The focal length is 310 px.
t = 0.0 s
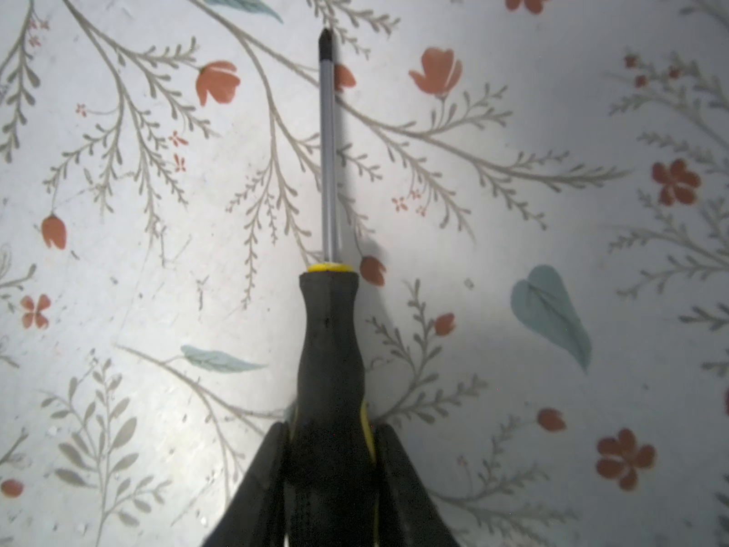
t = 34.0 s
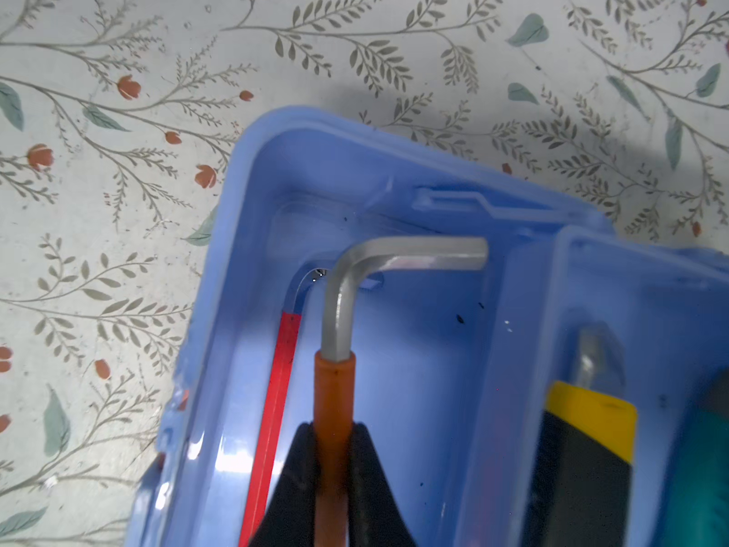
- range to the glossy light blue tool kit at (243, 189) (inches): 4
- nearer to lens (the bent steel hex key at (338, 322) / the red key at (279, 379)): bent steel hex key
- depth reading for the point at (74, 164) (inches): 5
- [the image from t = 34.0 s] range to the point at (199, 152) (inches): 6
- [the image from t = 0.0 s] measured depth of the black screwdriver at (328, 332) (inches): 3
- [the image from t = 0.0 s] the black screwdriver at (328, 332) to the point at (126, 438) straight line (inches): 3
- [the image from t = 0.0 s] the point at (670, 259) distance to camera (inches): 4
